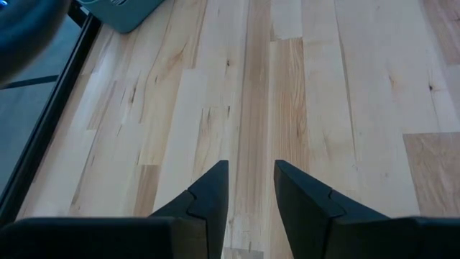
Measure how far the teal bin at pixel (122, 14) is from the gripper's fingertips. Tell me briefly. Answer: About 422 mm.
